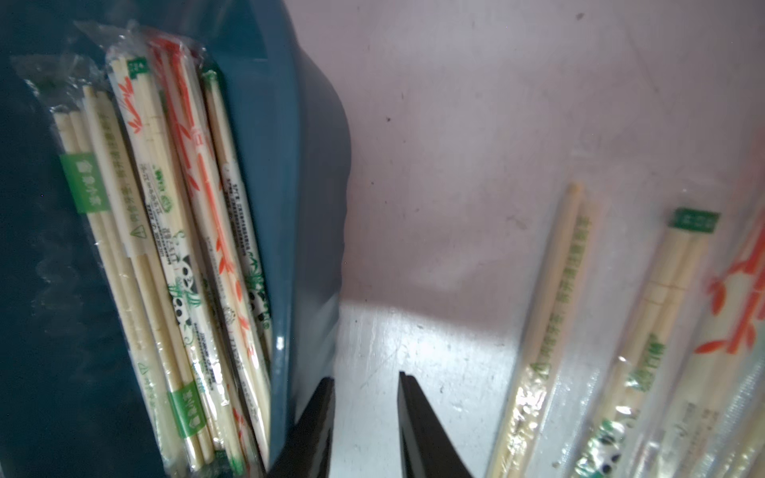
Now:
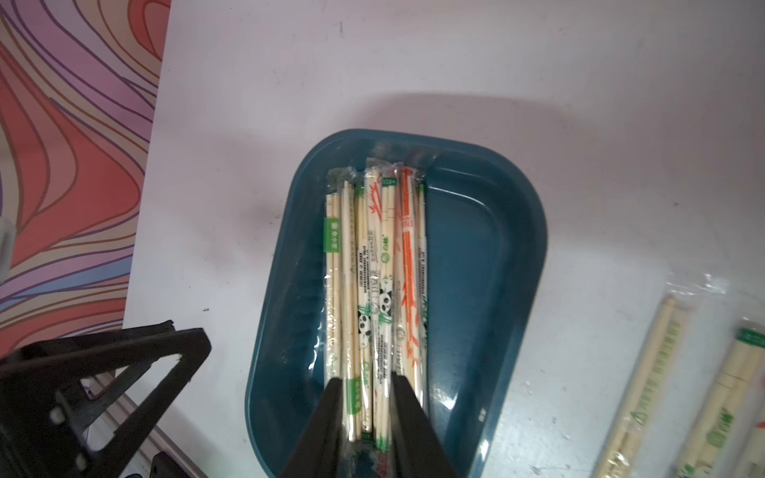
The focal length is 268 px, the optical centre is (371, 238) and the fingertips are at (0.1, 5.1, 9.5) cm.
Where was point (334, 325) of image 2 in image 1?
[134, 322]
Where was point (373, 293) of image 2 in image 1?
[174, 264]
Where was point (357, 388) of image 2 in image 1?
[189, 400]
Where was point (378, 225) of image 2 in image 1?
[147, 151]
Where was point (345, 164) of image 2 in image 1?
[56, 48]
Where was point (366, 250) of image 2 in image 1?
[151, 198]
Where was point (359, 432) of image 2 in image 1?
[208, 453]
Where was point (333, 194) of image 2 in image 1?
[65, 111]
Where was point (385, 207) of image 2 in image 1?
[144, 116]
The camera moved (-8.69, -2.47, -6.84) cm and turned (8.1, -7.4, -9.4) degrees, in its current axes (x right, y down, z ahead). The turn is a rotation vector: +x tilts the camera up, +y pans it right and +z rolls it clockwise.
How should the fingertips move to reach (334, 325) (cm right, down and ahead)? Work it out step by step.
Same point in image 1: (134, 322)
Lens distortion: small
Without the rotation = (134, 322) rotated by (-8.1, 7.4, 9.4) degrees = (169, 319)
Disparity in x = 169 − 334 = -165 px
Pixels from centre = 169 − 371 = -202 px
Depth = (focal length × move right − pixels from centre × move ahead) / disparity = (268 × (-8.69) − (-202) × (-6.84)) / (-165) = (-2328.92 − 1381.68) / (-165) = -3710.6 / (-165) = 22.5 cm
Right of the camera ≈ -3.1 cm
Down from the camera ≈ 6.8 cm
From the fingertips = (right, down, depth) − fingertips = (-3.1, 6.8, 22.5) − (0.1, 5.1, 9.5) = (-3.2, 1.7, 13.0) cm
If I closed now, would that point be between the fingertips? no
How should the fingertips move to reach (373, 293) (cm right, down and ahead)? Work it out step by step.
Same point in image 1: (174, 264)
Lens distortion: small
Without the rotation = (174, 264) rotated by (-8.1, 7.4, 9.4) degrees = (216, 271)
Disparity in x = 216 − 373 = -157 px
Pixels from centre = 216 − 371 = -155 px
Depth = (focal length × move right − pixels from centre × move ahead) / disparity = (268 × (-8.69) − (-155) × (-6.84)) / (-157) = (-2328.92 − 1060.2) / (-157) = -3389.12 / (-157) = 21.6 cm
Right of the camera ≈ 0.2 cm
Down from the camera ≈ 4.1 cm
From the fingertips = (right, down, depth) − fingertips = (0.2, 4.1, 21.6) − (0.1, 5.1, 9.5) = (0.1, -1.0, 12.1) cm
If I closed now, would that point be between the fingertips? no
